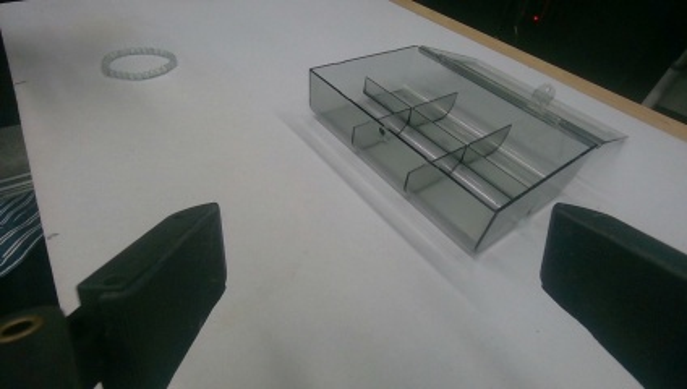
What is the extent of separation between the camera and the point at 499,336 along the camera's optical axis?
18.4 cm

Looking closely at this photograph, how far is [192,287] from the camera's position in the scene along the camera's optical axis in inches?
2.90

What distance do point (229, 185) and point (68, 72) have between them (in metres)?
0.223

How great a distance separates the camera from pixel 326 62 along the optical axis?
0.398 meters

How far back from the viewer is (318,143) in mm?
288

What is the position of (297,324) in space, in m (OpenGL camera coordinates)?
(-0.023, -0.065, -0.176)

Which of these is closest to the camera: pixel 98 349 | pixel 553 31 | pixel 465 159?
pixel 98 349

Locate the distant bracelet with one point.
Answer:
(109,67)

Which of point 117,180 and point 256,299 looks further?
point 117,180

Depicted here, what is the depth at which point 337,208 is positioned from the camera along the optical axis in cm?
23.7

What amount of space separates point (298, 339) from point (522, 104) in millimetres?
243

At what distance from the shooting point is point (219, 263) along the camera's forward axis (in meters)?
0.085

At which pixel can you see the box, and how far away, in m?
(454, 146), 0.275 m

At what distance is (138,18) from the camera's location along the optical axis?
42.9 centimetres

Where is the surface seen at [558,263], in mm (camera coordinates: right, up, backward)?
(52, -17, -84)

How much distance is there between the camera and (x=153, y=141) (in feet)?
0.873

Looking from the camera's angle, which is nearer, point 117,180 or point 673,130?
point 117,180

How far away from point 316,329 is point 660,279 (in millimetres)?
142

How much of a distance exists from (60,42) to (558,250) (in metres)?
0.476
